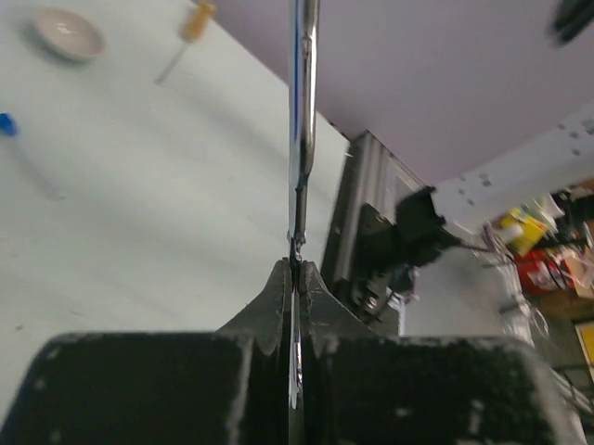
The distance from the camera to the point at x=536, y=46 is 0.59 m.
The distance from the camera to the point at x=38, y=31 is 0.38 m.
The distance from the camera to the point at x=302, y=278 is 0.12 m.
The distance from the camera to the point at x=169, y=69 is 0.48 m.
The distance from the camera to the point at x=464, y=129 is 0.72 m.
